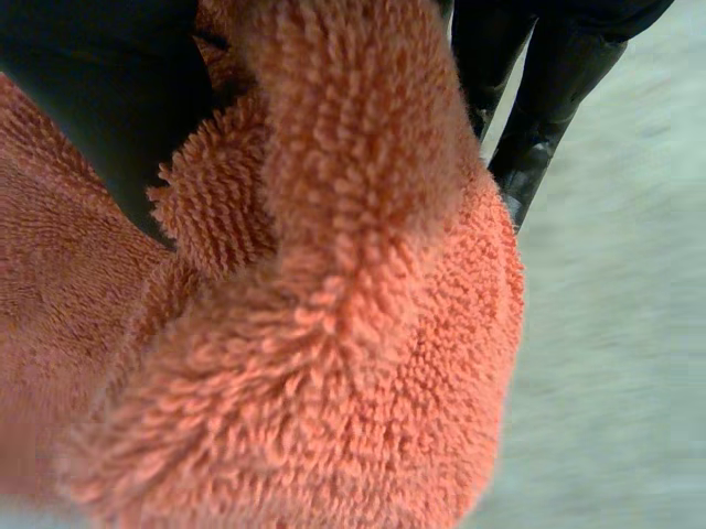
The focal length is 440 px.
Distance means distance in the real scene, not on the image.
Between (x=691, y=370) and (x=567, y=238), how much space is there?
17.9cm

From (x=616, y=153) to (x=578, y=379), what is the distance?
10.33 inches

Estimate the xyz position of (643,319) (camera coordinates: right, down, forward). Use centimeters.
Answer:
(31.3, 6.2, 45.9)

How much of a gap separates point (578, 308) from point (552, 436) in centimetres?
14.0

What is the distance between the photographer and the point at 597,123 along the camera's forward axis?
0.511 meters

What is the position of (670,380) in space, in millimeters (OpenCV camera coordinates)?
(330, 123, 442)

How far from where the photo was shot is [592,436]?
0.445m

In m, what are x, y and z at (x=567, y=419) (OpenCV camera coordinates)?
(0.229, 0.167, 0.453)

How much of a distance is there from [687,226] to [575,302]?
14.6 centimetres

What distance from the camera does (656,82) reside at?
1.663ft

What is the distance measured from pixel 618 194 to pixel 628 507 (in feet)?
1.075

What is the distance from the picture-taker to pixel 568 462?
0.445 metres

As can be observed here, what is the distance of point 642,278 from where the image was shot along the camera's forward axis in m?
0.467

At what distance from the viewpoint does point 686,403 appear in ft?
1.426

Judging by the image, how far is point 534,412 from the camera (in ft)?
1.514

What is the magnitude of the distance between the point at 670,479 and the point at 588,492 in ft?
0.252

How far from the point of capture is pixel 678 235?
468mm

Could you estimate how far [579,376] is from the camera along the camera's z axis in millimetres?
460
